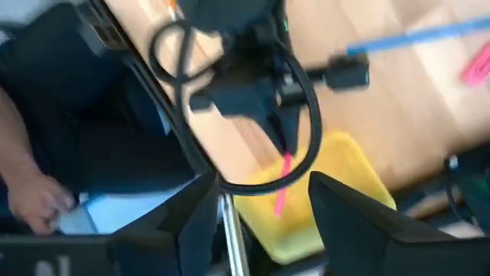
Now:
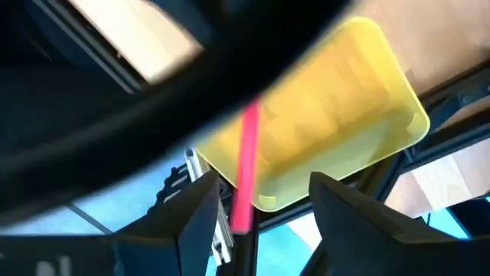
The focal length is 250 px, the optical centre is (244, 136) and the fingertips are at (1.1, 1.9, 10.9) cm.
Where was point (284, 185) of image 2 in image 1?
[295, 240]
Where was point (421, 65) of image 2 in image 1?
[398, 162]
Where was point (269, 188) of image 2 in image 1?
[283, 240]
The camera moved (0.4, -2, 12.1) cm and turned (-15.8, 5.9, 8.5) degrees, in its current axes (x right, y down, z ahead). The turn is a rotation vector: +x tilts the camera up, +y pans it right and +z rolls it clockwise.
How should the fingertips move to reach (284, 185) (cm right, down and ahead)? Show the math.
Match in image 1: (295, 240)
Lens distortion: small
Without the rotation = (295, 240) rotated by (15.8, -5.9, -8.5) degrees = (275, 159)
Shift in y = 159 - 185 = -26 px
Pixels from centre = 159 - 136 = 23 px
Depth = (focal length × move down - pixels from centre × move ahead) / shift = (250 × (-2) - 23 × 12.1) / (-26) = (-500 - 278.3) / (-26) = -778.3 / (-26) = 29.9 cm
Right of the camera = (x - centre x) × depth / focal length = (284 - 244) × 29.9 / 250 = 4.8 cm
Down from the camera = (y - centre y) × depth / focal length = (185 - 136) × 29.9 / 250 = 5.9 cm
Offset = (right, down, depth) - fingertips = (4.8, 5.9, 29.9) - (1.1, 1.9, 10.9) = (3.7, 4.0, 19.0) cm
Between the fingers? no
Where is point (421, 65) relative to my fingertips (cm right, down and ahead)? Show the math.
Match in image 1: (398, 162)
Lens distortion: small
Without the rotation = (398, 162) rotated by (15.8, -5.9, -8.5) degrees = (364, 73)
Shift in x = 364 - 421 = -57 px
Pixels from centre = 364 - 244 = 120 px
Depth = (focal length × move right - pixels from centre × move ahead) / shift = (250 × 0.4 - 120 × 12.1) / (-57) = (100 - 1452) / (-57) = -1352 / (-57) = 23.7 cm
Right of the camera ≈ 17.0 cm
Down from the camera ≈ -6.8 cm
Offset = (right, down, depth) - fingertips = (17.0, -6.8, 23.7) - (1.1, 1.9, 10.9) = (15.9, -8.7, 12.8) cm
Between the fingers? no
